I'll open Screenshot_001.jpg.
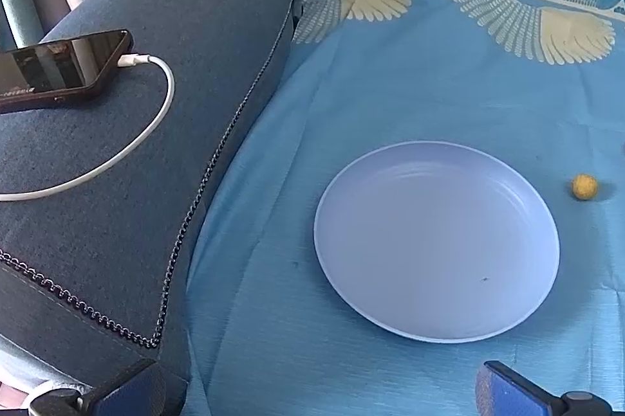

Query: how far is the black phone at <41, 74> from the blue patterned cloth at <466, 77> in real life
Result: 43.3 centimeters
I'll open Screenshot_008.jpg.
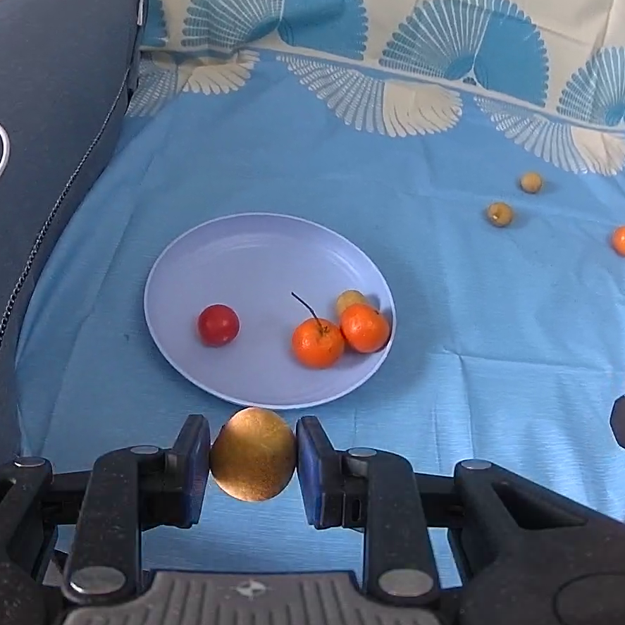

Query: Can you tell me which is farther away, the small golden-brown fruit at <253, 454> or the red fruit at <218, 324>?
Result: the red fruit
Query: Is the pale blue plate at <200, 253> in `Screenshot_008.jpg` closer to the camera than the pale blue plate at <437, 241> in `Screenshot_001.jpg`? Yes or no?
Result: no
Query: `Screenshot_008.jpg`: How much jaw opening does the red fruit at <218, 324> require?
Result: 3.3 centimeters
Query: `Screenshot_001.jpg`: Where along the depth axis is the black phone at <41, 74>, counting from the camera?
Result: 29.1 centimeters
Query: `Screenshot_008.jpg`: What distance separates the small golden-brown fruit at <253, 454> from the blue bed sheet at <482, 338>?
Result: 35.8 centimeters
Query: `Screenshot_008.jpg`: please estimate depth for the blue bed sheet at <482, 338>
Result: 42.6 centimeters
